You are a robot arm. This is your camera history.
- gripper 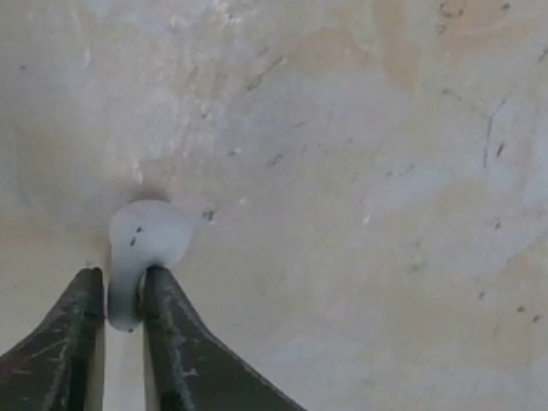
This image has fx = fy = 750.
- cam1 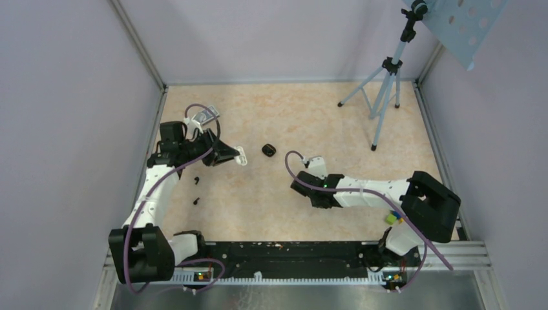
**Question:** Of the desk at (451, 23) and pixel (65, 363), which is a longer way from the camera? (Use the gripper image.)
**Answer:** desk at (451, 23)

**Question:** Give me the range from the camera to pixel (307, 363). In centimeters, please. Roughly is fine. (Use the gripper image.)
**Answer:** 18

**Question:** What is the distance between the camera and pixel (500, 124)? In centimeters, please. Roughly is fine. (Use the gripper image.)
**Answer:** 18

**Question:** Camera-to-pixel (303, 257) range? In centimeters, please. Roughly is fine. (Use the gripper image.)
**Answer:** 17

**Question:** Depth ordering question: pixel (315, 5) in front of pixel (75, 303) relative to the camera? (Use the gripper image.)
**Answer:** No.

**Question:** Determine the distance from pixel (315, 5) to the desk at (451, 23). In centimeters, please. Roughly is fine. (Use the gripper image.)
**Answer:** 3

